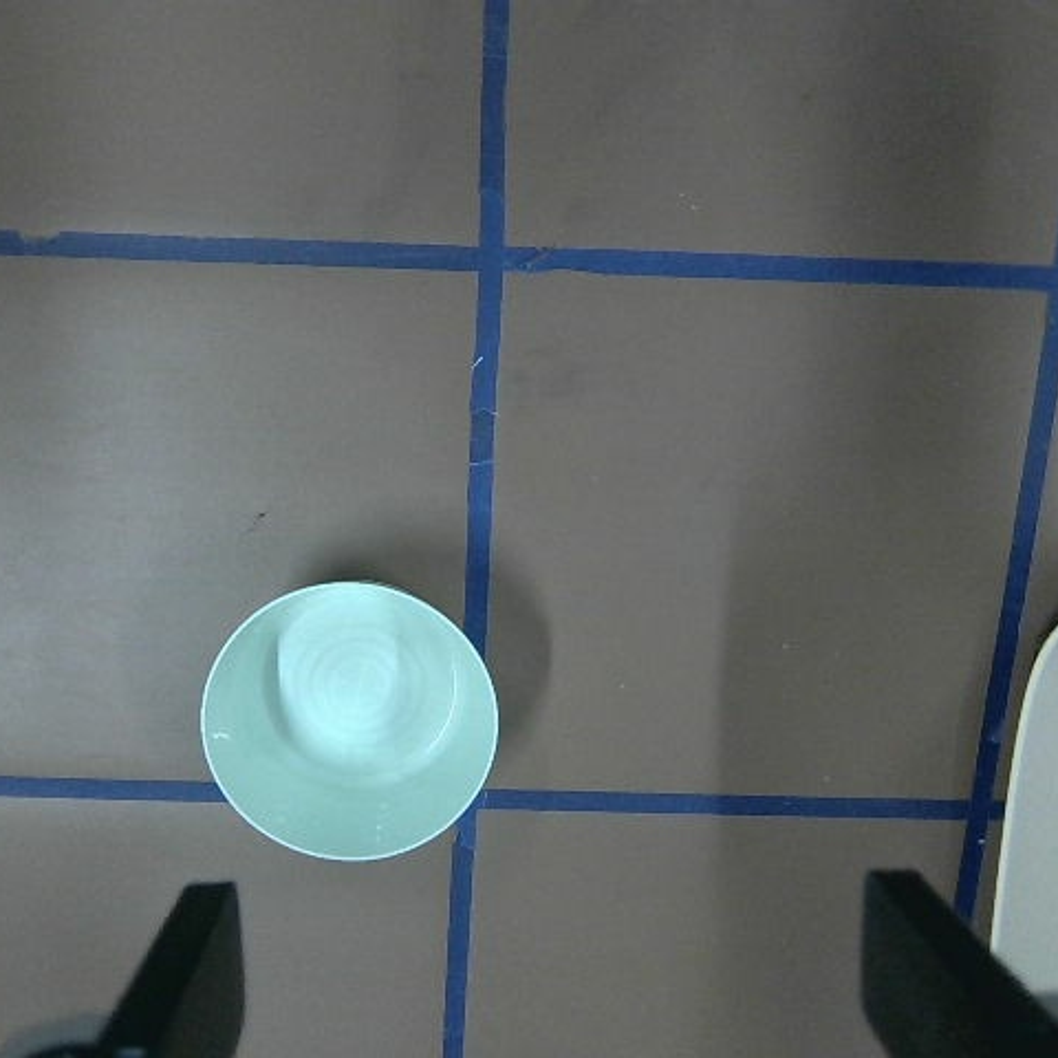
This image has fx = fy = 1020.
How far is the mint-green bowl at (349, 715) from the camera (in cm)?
41.4
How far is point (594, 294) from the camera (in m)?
0.414
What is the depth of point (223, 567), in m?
0.436
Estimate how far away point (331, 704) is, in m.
0.448
